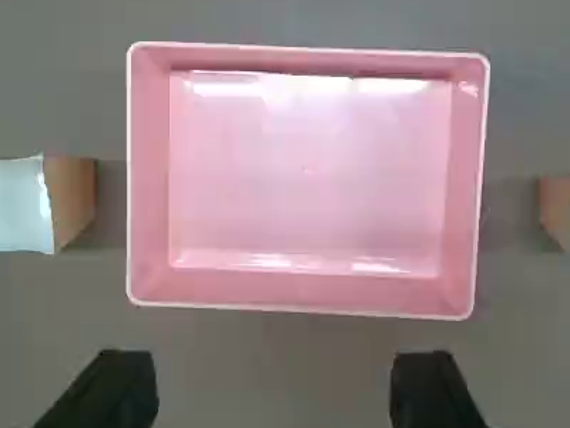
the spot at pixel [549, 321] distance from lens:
0.60 metres
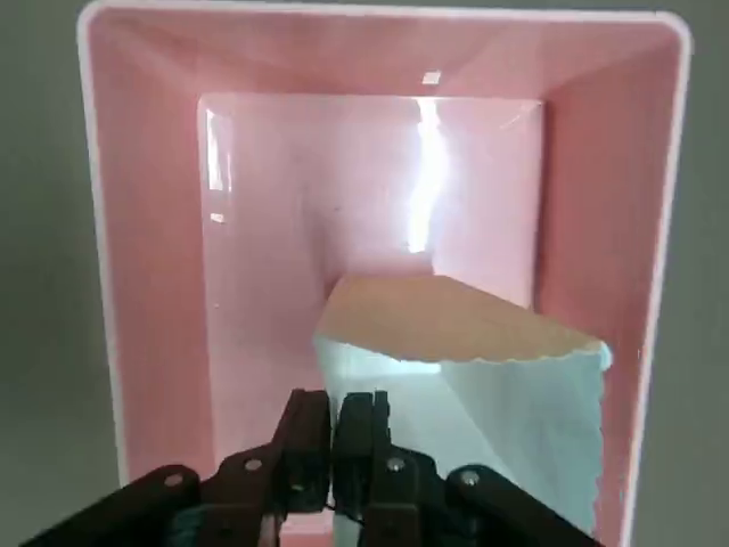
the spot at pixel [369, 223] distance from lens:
0.28 metres
